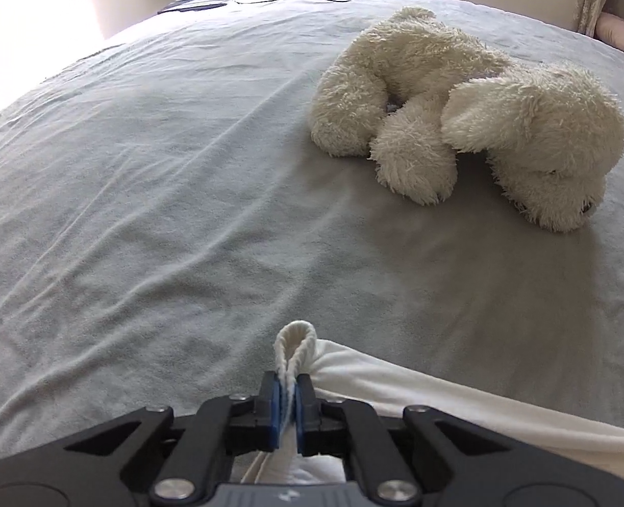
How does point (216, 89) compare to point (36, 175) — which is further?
point (216, 89)

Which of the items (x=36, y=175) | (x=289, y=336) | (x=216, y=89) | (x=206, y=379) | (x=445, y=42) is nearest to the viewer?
(x=289, y=336)

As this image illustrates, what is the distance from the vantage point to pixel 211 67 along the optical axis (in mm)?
523

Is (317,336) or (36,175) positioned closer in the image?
(317,336)

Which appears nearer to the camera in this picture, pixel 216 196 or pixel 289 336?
pixel 289 336

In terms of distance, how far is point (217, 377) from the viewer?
7.45 inches

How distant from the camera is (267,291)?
22.6 centimetres

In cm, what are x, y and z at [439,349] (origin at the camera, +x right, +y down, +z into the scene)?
(7.1, 5.1, 19.7)

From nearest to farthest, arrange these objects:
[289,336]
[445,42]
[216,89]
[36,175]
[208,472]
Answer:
1. [208,472]
2. [289,336]
3. [445,42]
4. [36,175]
5. [216,89]

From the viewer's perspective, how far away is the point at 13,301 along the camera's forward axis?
0.236 m

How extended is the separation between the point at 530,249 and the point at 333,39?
1.615 ft

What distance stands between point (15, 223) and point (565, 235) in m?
0.504

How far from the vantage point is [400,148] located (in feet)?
0.857

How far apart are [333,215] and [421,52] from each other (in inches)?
6.82

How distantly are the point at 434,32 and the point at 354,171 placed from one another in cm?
15.8

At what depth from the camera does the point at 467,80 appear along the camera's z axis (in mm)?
264

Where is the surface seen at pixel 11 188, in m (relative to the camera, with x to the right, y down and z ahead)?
(-0.359, -0.089, 0.351)

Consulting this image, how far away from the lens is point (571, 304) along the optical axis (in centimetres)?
21.1

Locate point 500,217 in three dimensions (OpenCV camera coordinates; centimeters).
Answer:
(14.4, -3.0, 26.5)

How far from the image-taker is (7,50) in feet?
3.055

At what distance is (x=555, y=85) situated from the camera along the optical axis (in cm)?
20.8

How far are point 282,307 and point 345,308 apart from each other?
0.036 metres

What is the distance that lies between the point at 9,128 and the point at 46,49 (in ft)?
3.304
